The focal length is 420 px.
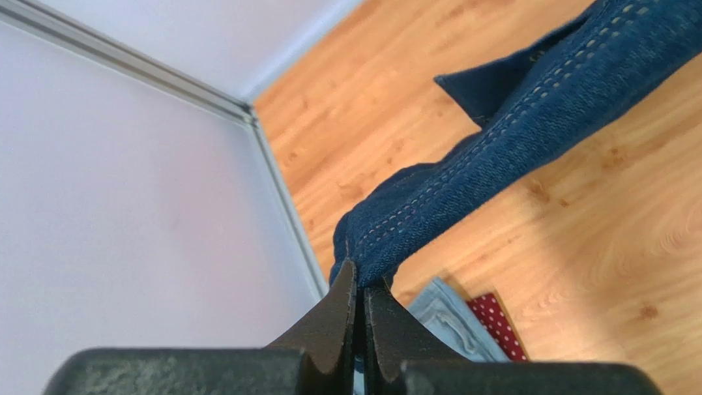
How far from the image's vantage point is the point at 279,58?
30.21 inches

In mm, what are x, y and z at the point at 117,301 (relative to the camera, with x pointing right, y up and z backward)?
(-234, -104, -424)

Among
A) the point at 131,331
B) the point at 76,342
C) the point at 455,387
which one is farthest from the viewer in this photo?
the point at 131,331

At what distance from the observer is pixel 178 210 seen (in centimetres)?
56.0

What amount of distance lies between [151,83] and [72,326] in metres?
0.413

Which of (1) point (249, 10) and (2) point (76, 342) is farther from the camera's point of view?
(1) point (249, 10)

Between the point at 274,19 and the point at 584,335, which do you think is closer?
the point at 584,335

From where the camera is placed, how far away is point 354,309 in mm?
99

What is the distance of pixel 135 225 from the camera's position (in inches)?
19.47

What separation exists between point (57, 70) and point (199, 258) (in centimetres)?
29.1

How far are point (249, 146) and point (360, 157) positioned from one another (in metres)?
0.242

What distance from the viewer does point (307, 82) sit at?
731 mm

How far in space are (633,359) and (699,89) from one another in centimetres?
29.4

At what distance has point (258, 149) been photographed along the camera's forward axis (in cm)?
78.2

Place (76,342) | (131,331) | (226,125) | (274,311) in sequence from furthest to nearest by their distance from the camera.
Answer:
(226,125)
(274,311)
(131,331)
(76,342)

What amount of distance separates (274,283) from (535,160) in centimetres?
55.4

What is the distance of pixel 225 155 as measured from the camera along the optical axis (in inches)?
27.98

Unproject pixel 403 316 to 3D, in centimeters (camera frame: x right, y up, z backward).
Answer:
(1.2, -2.6, -9.3)

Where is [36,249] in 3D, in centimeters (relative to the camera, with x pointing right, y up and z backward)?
(-28.9, -4.8, -39.2)

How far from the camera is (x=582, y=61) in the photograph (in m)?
0.101

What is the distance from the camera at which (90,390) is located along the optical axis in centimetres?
3.2

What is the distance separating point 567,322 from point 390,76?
0.415m

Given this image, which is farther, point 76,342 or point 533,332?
point 533,332
